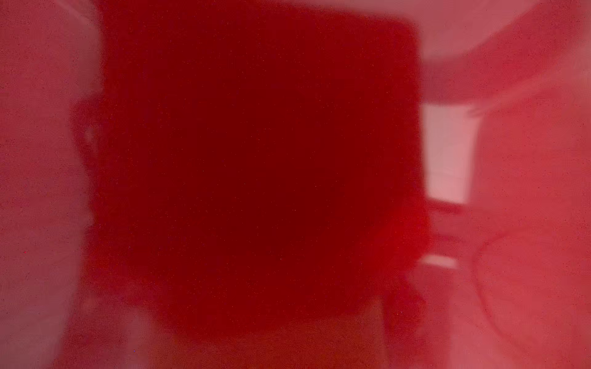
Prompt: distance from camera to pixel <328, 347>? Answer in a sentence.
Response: Pixel <328, 347> lies at roughly 0.081 m from the camera.

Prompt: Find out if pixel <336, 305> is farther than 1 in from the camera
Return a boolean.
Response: true

